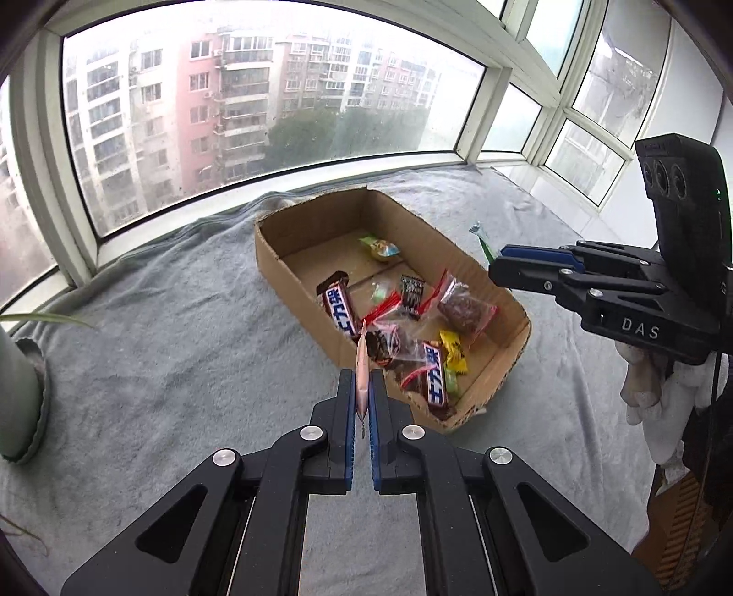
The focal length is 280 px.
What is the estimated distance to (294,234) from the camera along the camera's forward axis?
1.002 ft

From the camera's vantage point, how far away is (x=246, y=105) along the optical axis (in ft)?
0.926

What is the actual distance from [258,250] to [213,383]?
13.4cm

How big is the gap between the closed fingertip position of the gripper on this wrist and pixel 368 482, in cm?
11.8

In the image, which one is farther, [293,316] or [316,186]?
[316,186]

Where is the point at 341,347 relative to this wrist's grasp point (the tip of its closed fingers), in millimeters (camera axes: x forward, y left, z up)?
(84, 15, 2)

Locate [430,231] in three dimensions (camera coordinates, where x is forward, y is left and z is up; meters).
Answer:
(0.313, -0.080, 0.085)

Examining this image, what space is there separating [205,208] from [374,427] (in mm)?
370

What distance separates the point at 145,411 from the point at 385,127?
0.584 metres

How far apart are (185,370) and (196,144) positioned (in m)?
0.280

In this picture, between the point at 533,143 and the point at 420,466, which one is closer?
the point at 420,466

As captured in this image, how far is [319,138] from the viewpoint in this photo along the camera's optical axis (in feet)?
1.335

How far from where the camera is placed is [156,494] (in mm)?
138

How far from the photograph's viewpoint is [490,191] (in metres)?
0.610

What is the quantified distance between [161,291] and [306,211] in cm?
18.7

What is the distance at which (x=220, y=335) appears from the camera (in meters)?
0.241

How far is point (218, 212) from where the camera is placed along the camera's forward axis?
334 mm

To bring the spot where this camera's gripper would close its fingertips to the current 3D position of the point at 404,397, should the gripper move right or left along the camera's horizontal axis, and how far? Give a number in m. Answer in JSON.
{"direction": "right", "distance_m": 0.028}

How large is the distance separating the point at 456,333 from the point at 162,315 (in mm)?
308

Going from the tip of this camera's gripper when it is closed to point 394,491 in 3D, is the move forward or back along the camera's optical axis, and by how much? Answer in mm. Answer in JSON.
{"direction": "back", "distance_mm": 64}

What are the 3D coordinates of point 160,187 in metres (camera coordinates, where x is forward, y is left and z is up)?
(0.277, 0.265, 0.154)

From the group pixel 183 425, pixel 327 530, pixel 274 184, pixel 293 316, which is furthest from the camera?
pixel 274 184

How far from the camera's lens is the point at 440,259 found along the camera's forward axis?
0.316 meters

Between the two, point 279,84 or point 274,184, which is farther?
point 274,184

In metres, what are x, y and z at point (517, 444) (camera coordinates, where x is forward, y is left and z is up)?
(0.227, -0.157, -0.139)

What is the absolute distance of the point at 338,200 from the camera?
322mm

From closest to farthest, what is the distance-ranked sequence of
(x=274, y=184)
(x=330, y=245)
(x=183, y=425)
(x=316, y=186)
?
1. (x=183, y=425)
2. (x=330, y=245)
3. (x=274, y=184)
4. (x=316, y=186)
